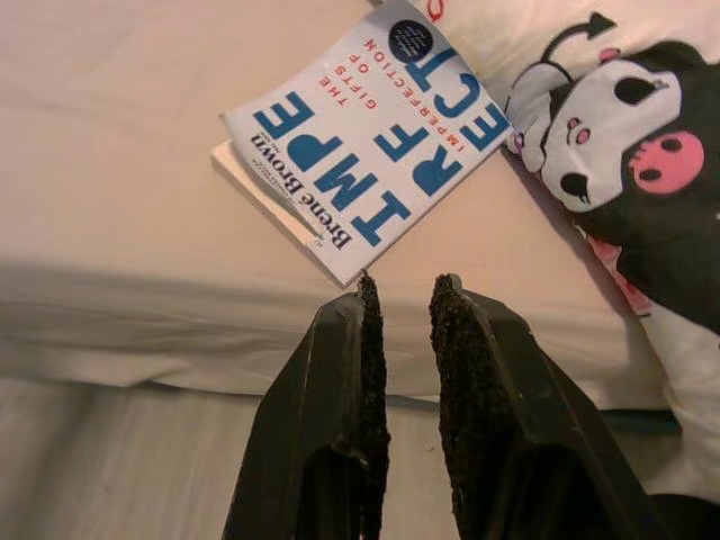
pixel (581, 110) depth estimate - 12 in.
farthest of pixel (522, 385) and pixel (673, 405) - Pixel (673, 405).
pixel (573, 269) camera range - 13 in.
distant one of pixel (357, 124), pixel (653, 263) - Pixel (357, 124).
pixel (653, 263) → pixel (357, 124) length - 8 in.
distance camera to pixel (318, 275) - 12 in.
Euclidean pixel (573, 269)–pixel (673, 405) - 4 in.
